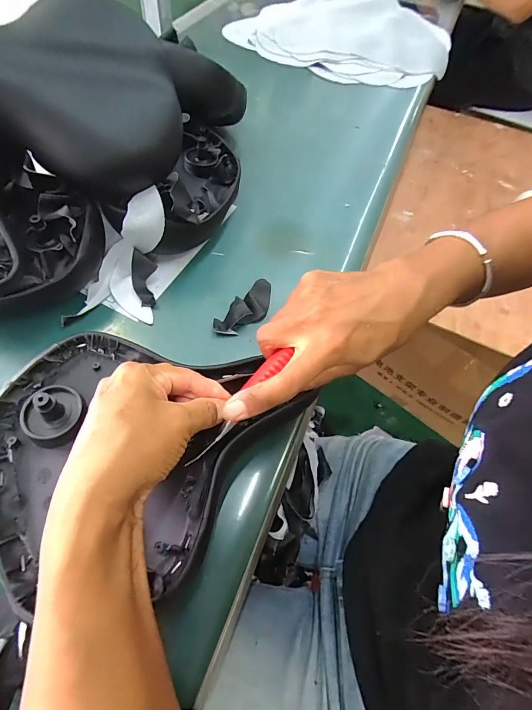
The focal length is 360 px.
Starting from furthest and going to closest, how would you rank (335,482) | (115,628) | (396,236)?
(396,236)
(335,482)
(115,628)

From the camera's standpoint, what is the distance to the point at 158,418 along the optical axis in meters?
0.191

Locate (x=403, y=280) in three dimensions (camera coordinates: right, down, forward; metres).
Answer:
(0.094, -0.052, 0.252)

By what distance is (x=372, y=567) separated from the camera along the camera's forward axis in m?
0.345

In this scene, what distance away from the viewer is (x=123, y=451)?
6.63 inches

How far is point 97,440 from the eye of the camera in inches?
6.66

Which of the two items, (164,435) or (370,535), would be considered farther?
(370,535)

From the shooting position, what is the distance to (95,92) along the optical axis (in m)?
0.289

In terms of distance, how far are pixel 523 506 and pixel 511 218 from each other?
242 mm

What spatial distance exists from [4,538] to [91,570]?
0.384 ft

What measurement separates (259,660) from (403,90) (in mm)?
906

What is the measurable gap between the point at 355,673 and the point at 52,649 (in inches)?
11.13

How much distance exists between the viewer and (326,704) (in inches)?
12.96

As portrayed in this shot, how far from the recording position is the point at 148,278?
0.368 metres

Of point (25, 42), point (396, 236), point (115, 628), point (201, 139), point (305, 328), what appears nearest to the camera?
point (115, 628)

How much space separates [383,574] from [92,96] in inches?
19.49

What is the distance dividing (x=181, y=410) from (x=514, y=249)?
0.962 ft

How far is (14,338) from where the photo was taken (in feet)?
1.049

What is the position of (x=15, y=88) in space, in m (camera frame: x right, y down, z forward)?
(-0.205, -0.218, 0.268)

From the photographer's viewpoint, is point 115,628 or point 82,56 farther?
point 82,56

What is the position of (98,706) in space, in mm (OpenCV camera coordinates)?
(-58, 119, 123)

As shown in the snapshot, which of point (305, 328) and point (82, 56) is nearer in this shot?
point (305, 328)

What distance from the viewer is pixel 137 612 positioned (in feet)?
0.508
